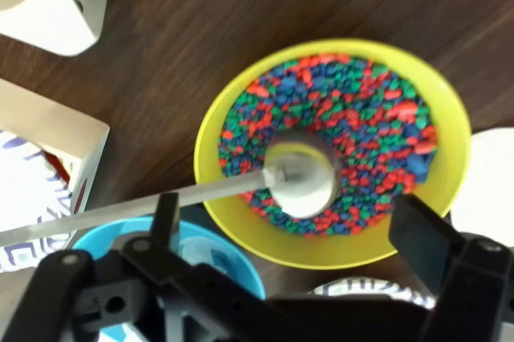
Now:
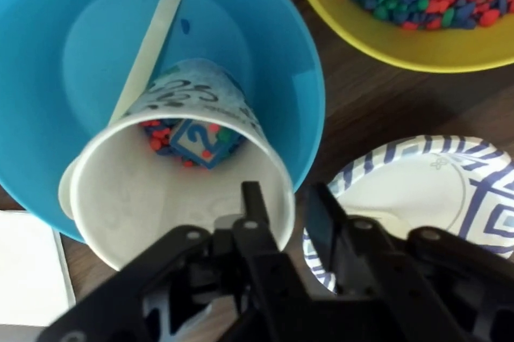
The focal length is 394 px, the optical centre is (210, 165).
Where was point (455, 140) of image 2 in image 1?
[367, 283]
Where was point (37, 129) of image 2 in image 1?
hidden
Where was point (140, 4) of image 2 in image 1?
hidden
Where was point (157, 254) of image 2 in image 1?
on the gripper
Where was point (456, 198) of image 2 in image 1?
hidden
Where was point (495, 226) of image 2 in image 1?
hidden
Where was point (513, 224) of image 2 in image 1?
hidden
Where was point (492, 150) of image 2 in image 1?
[396, 289]
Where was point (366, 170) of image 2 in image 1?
hidden
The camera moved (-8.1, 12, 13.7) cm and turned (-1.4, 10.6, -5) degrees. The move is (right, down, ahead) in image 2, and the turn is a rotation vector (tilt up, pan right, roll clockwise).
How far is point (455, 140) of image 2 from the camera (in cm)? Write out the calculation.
Match in image 1: (367, 283)
Lens distortion: small
With the camera's turn undone = (367, 283) rotated by (1.4, -10.6, 5) degrees = (277, 276)
Shift in x = 277 − 455 = -178 px
Pixels from centre = 277 − 210 = 67 px
Depth = (focal length × move right − pixels from centre × move ahead) / shift = (394 × (-8.1) − 67 × 13.7) / (-178) = (-3191.4 − 917.9) / (-178) = -4109.3 / (-178) = 23.1 cm
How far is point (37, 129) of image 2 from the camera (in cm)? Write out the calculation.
Match in image 1: hidden, so can't triangulate
Estimated depth ≈ 23.1 cm
